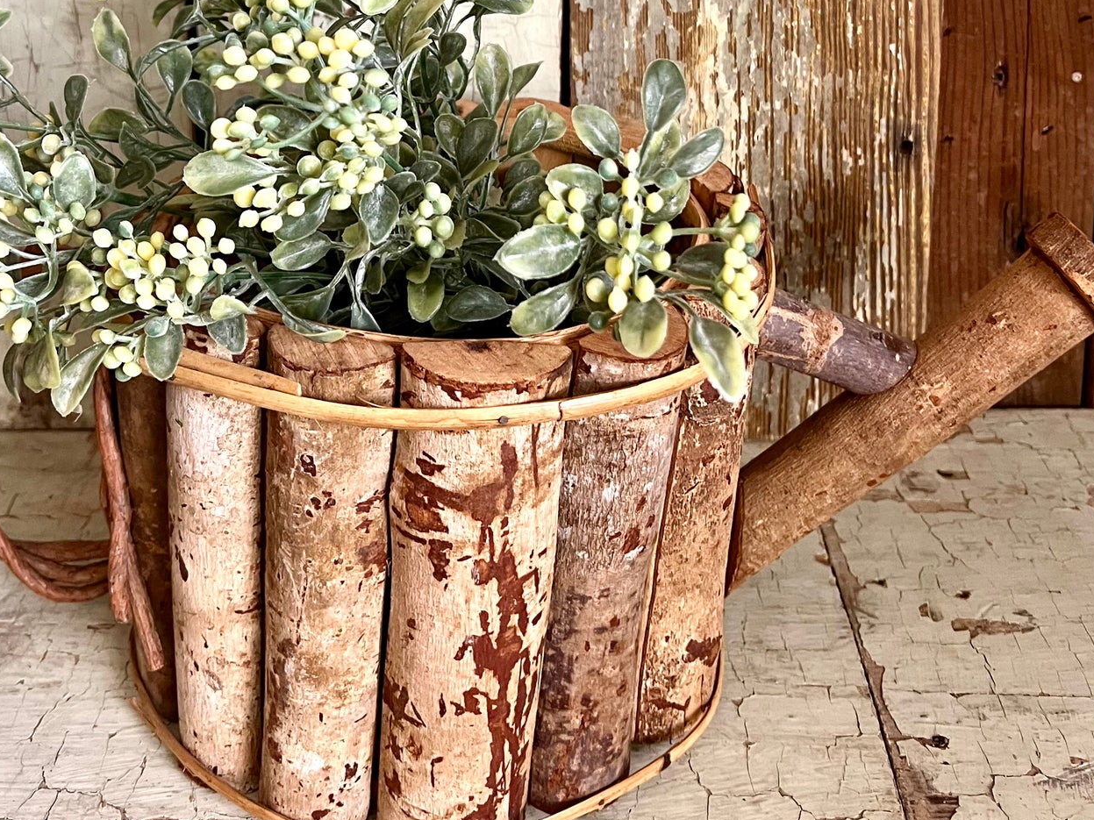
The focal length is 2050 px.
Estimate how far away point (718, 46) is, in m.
0.74
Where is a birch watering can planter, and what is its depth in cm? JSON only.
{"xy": [480, 544], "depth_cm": 56.7}
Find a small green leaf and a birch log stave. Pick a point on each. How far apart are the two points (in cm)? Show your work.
Small green leaf: pixel (223, 174), depth ≈ 54.0 cm
Birch log stave: pixel (325, 584), depth ≈ 58.2 cm
Offset across the image ≈ 11.7 cm
Depth offset = 58.2 - 54.0 = 4.2 cm
Total distance = sqrt(offset across the image^2 + depth offset^2) = sqrt(11.7^2 + 4.2^2) = 12.4 cm
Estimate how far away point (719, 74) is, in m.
0.75
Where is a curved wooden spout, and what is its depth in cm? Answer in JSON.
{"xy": [930, 389], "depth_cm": 66.7}
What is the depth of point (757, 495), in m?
0.68
